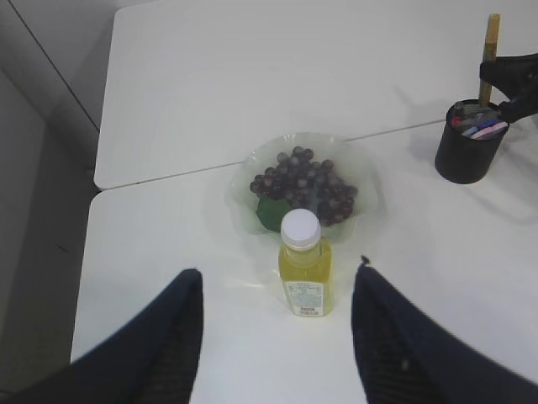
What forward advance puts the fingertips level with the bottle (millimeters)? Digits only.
281
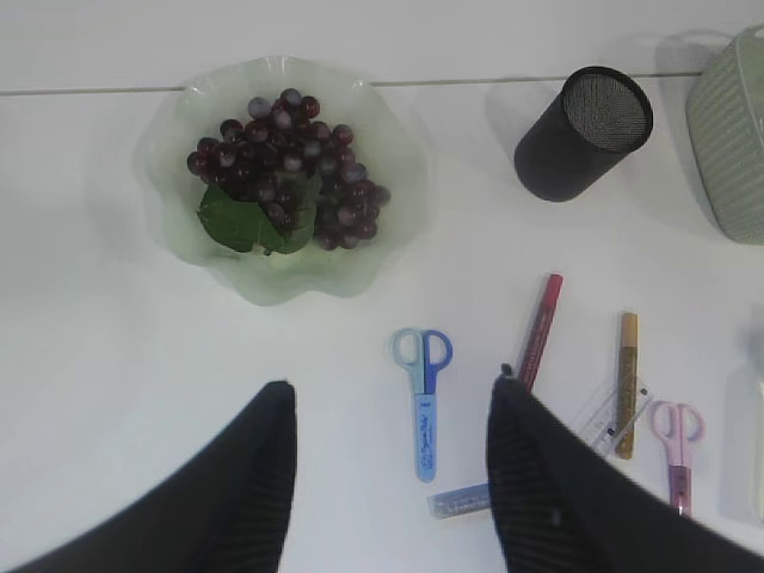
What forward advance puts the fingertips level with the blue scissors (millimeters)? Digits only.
330
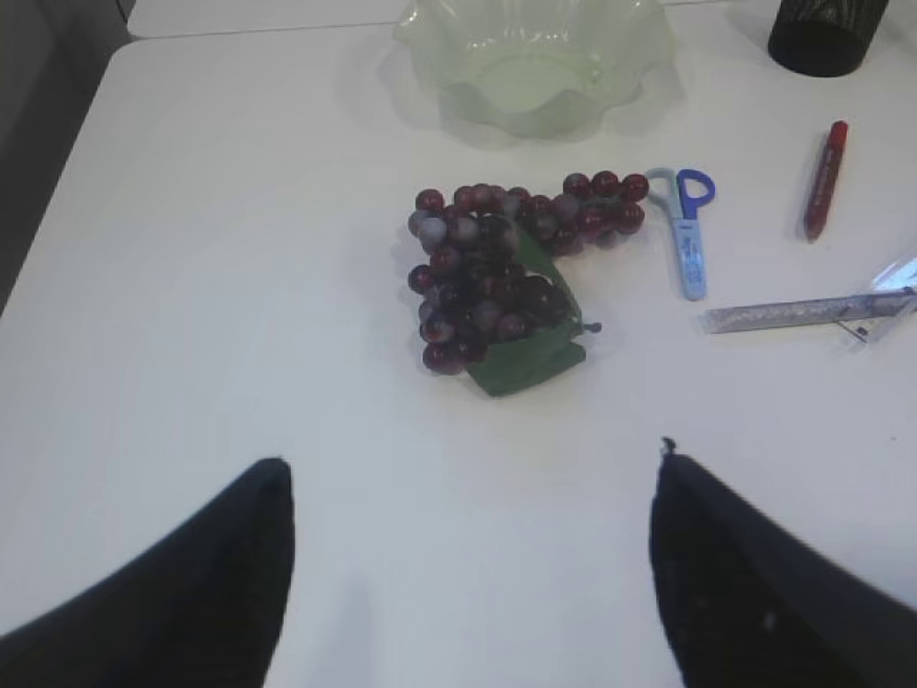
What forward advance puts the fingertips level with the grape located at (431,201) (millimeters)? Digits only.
346
